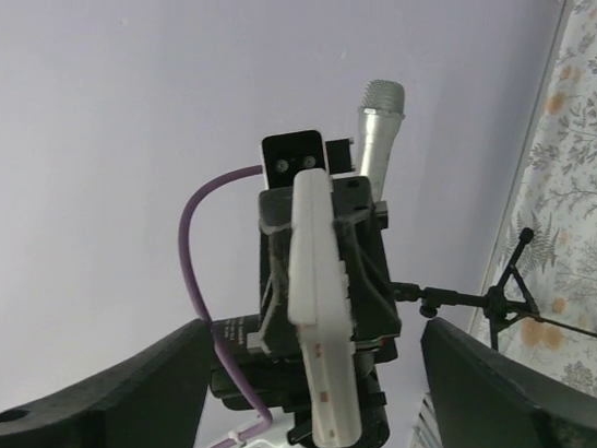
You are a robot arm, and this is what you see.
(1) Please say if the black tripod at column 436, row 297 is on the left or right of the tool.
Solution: Confirmed: right.
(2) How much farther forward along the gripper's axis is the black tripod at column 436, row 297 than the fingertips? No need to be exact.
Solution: Roughly 0.25 m.
